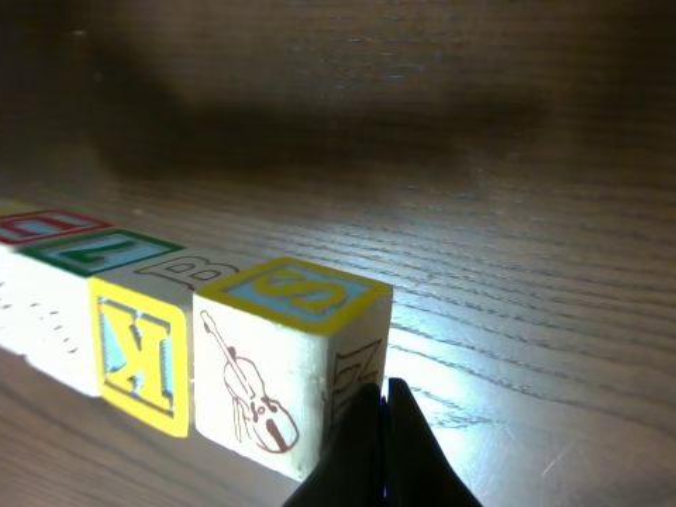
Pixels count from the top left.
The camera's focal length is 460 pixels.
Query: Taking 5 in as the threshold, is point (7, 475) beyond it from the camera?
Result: yes
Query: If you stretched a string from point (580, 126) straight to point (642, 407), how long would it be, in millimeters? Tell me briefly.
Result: Straight-line distance, point (580, 126) to point (642, 407): 98 mm.
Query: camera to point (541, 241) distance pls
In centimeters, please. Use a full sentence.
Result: Point (541, 241) has a depth from the camera of 14.7 cm.
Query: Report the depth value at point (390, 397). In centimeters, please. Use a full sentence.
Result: Seen from the camera, point (390, 397) lies at a depth of 8.1 cm.
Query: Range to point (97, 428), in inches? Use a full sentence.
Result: Point (97, 428) has a depth from the camera of 9.9 in.
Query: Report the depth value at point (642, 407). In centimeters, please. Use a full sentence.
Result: Seen from the camera, point (642, 407) lies at a depth of 14.8 cm.
